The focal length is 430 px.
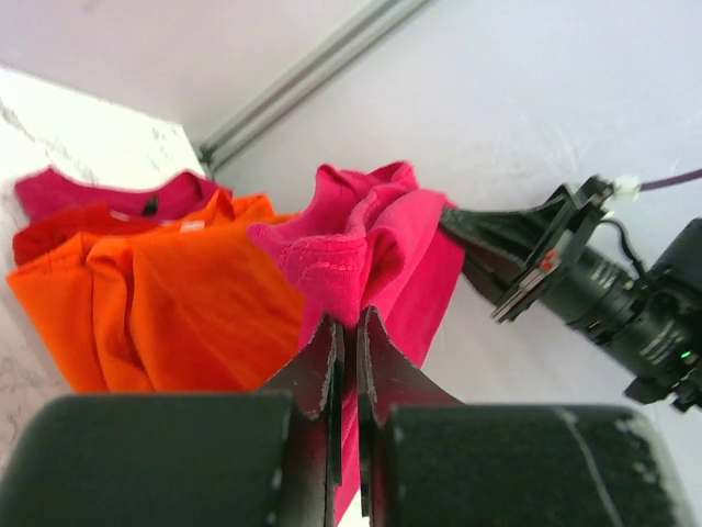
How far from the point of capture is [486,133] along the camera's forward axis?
16.74 inches

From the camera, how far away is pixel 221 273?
0.285m

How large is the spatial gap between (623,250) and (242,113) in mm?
418

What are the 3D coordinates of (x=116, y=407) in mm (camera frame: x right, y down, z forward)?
(-19, 11, 34)

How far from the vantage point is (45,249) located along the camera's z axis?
231 mm

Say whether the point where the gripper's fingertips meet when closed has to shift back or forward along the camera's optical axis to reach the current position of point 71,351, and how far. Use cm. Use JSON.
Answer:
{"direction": "forward", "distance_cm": 5.5}

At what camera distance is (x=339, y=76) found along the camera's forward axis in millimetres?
481

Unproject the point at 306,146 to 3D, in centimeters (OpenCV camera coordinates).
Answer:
(-5.9, -13.8, 50.1)

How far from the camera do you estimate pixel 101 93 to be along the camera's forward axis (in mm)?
375

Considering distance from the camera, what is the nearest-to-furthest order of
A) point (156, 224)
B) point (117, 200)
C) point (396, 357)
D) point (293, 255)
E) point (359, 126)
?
point (396, 357)
point (293, 255)
point (156, 224)
point (117, 200)
point (359, 126)

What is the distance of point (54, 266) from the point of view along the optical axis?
0.207 meters

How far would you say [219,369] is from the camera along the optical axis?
0.240 m

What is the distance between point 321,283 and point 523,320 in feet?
1.104

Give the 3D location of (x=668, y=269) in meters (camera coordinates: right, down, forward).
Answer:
(0.222, 0.003, 0.303)

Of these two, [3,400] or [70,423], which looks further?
[3,400]

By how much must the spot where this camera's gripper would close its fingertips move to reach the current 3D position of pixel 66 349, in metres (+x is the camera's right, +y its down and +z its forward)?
(-0.137, 0.022, 0.054)

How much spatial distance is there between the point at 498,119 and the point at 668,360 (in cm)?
25.7

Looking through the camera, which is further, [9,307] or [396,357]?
[9,307]

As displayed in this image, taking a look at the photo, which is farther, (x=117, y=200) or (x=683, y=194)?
(x=683, y=194)

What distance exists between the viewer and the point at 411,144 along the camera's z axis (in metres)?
0.454

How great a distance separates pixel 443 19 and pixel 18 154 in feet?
1.285

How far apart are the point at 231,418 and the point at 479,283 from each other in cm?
30.6

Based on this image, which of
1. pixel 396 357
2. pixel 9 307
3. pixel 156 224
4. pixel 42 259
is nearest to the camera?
pixel 396 357

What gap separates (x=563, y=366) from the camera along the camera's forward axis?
1.329 ft

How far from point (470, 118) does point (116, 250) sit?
1.138 feet

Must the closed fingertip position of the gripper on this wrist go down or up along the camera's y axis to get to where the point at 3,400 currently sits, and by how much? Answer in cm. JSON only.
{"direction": "down", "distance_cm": 4.8}

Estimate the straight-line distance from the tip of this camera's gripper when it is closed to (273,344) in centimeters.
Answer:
15.1
